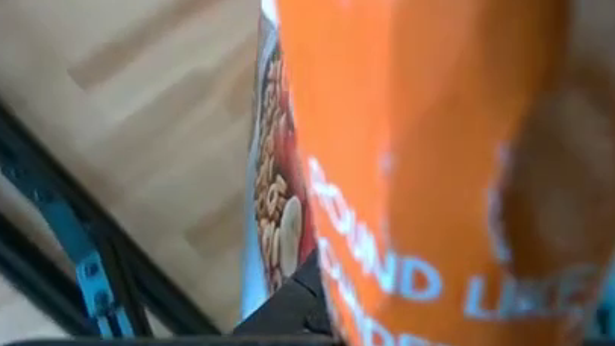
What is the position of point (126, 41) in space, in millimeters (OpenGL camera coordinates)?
(-113, 82, -306)

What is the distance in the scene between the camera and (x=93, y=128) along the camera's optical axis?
1.060 ft

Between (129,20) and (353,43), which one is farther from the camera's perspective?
(129,20)

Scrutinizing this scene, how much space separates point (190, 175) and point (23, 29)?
13.5cm

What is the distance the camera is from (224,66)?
0.319m

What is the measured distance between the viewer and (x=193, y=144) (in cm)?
33.6

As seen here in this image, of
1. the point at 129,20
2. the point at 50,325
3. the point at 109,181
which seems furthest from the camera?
the point at 50,325

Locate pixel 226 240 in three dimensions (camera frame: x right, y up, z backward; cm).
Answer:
(-5.9, -4.9, -36.5)

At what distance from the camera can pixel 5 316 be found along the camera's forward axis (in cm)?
36.7

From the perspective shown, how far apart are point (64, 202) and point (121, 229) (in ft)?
0.159

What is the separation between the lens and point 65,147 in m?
0.325

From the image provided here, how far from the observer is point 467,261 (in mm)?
51

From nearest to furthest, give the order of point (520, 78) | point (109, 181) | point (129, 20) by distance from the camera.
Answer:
point (520, 78) < point (129, 20) < point (109, 181)

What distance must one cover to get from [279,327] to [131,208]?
310 mm

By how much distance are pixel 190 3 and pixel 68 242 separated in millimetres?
168

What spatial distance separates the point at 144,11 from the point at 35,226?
0.167m

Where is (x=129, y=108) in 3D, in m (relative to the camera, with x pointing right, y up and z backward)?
(-0.116, 0.042, -0.322)

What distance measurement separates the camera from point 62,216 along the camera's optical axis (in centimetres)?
31.3

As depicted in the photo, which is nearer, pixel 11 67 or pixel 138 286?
pixel 11 67

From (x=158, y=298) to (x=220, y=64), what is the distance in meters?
0.171

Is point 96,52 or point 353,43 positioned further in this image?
point 96,52

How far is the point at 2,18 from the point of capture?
29.2 centimetres

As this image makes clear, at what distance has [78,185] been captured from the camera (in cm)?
33.3
